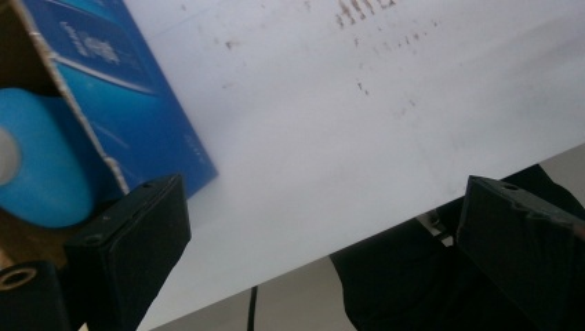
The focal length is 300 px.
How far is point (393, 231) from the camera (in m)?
0.469
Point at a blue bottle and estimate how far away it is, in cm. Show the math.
Position in the image: (57, 179)
Edges: (60, 98), (60, 226)
Size in pixels = 226 − 98 = 128 px
Real size ≈ 7.7 cm
Depth = focal length × real size ÷ size in pixels = 300 × 7.7 ÷ 128 = 18.0 cm
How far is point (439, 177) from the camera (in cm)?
33.7
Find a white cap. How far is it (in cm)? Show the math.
Position in the image: (11, 156)
Edges: (11, 134), (11, 179)
Size in pixels = 179 − 134 = 45 px
Real size ≈ 2.3 cm
Depth = focal length × real size ÷ size in pixels = 300 × 2.3 ÷ 45 = 15.3 cm
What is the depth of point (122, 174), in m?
0.177
